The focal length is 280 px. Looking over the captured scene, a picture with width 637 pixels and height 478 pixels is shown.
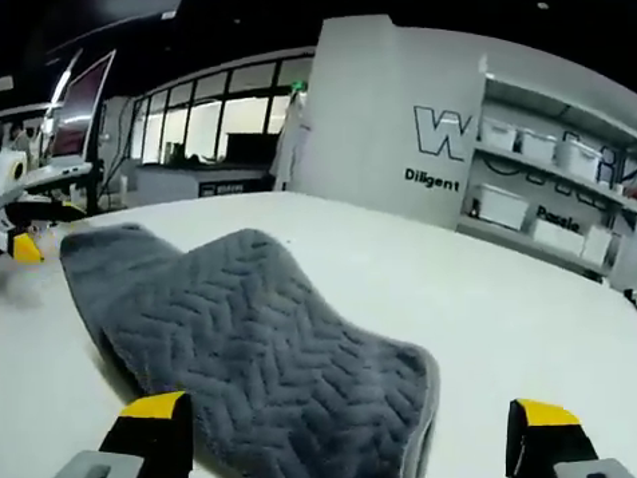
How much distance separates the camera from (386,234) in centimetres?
66.5

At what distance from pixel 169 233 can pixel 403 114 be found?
2512 mm

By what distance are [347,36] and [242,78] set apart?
2135 millimetres

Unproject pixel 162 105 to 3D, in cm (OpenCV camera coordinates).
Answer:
(-342.7, -300.4, 502.1)

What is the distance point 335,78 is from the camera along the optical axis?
2.57 m

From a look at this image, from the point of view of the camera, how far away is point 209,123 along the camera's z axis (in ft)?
14.38

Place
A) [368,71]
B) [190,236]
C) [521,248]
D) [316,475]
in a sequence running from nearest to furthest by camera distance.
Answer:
[316,475], [190,236], [521,248], [368,71]

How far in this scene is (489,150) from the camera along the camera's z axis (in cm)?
165.6

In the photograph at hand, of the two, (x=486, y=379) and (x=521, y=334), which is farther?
(x=521, y=334)

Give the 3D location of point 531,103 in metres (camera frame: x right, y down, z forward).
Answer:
(1.685, -1.187, 1.635)

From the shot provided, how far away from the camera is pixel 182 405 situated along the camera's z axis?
83mm

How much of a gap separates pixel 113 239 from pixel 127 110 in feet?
23.92

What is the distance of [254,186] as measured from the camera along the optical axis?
2.69m

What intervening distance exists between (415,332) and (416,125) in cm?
256.5

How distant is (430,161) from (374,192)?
0.62 m

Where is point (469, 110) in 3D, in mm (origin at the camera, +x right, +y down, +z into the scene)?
(1327, -1223, 2138)

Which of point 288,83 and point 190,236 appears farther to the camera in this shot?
point 288,83

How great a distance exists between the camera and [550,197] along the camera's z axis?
186.9 centimetres

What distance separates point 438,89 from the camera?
7.304 ft

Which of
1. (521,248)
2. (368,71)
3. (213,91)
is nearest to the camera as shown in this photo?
(521,248)

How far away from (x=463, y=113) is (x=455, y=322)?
100.02 inches

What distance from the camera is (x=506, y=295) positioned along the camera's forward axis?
15.40 inches

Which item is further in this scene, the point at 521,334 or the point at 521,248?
the point at 521,248
